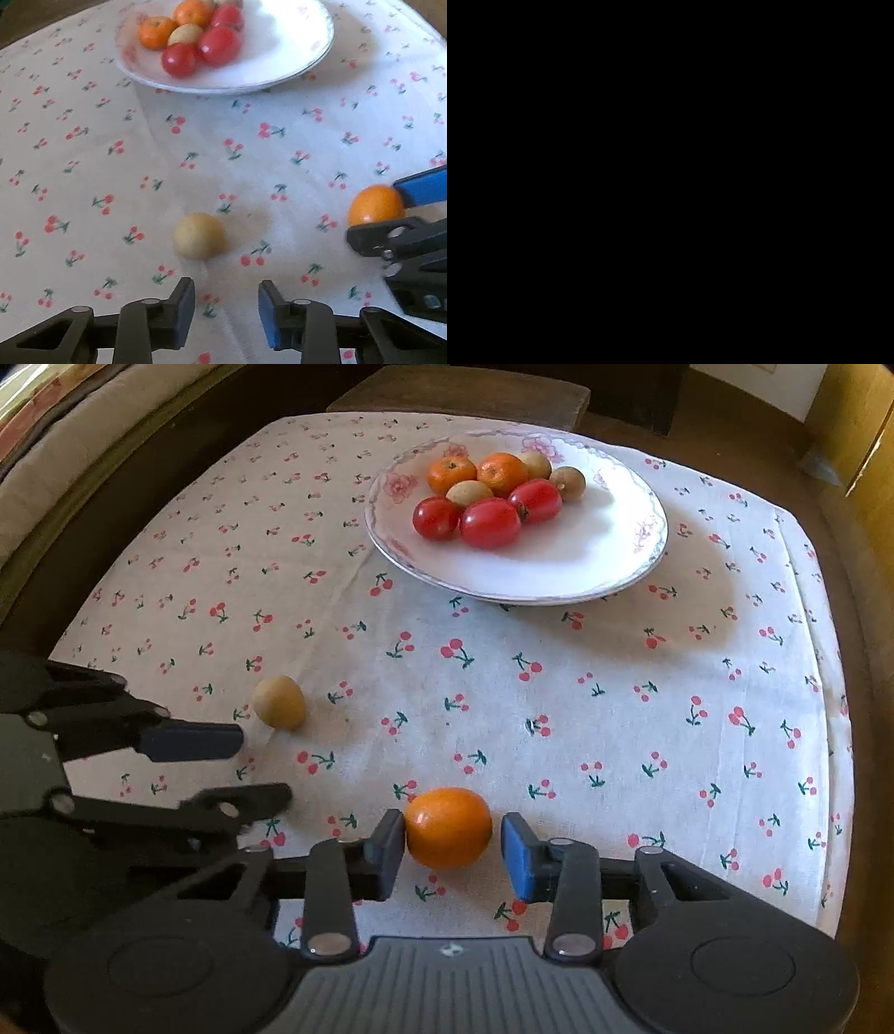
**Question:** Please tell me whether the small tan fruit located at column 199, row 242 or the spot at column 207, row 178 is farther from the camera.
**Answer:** the spot at column 207, row 178

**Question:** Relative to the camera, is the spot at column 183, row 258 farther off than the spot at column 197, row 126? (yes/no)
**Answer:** no

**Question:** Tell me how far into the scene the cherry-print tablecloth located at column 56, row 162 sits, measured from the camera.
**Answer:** 22 centimetres

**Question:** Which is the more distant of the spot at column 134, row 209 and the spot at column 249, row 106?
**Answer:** the spot at column 249, row 106

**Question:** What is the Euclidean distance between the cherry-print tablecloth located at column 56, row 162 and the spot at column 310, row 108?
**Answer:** 19 centimetres

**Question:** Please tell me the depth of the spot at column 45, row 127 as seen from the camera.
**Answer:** 24 centimetres

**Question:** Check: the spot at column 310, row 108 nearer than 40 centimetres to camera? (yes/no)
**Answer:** yes

